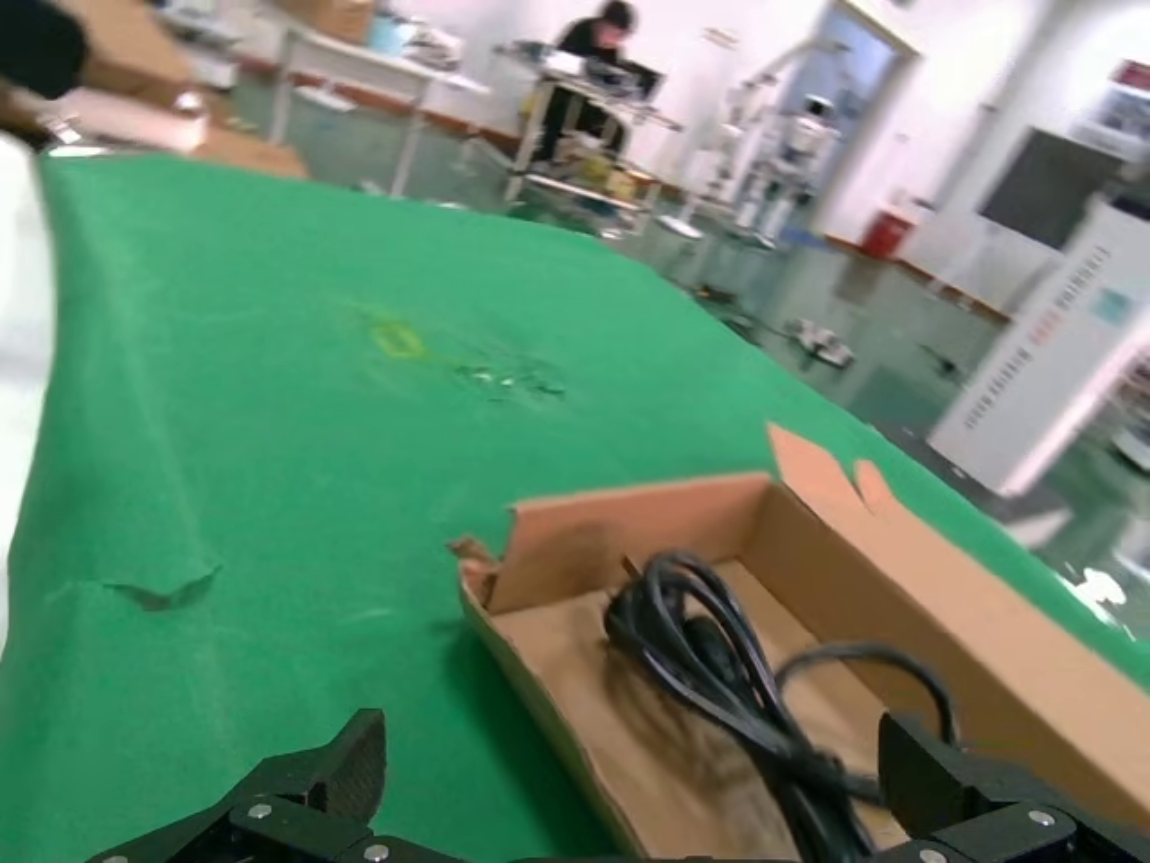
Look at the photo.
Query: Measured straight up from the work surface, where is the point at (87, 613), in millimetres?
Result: The point at (87, 613) is 15 mm above the work surface.
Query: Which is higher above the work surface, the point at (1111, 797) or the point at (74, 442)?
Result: Of the point at (1111, 797) and the point at (74, 442), the point at (1111, 797) is higher.
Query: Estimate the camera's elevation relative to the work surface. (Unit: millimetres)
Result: The lens's height over the work surface is 208 mm.
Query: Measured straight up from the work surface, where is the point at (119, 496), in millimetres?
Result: Relative to the work surface, the height of the point at (119, 496) is 21 mm.
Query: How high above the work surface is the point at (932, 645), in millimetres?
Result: The point at (932, 645) is 41 mm above the work surface.
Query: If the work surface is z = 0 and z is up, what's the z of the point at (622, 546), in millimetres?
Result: Measured up from the work surface, the point at (622, 546) is at 27 mm.
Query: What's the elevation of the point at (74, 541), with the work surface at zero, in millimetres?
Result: The point at (74, 541) is 17 mm above the work surface.
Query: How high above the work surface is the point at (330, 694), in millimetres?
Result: Measured up from the work surface, the point at (330, 694) is at 0 mm.
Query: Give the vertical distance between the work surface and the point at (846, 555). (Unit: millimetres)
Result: Measured up from the work surface, the point at (846, 555) is at 46 mm.
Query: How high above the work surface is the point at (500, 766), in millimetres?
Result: Measured up from the work surface, the point at (500, 766) is at 0 mm.
